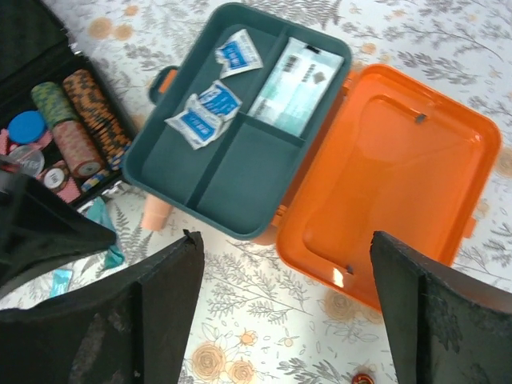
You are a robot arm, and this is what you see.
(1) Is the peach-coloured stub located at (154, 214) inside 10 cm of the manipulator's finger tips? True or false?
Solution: False.
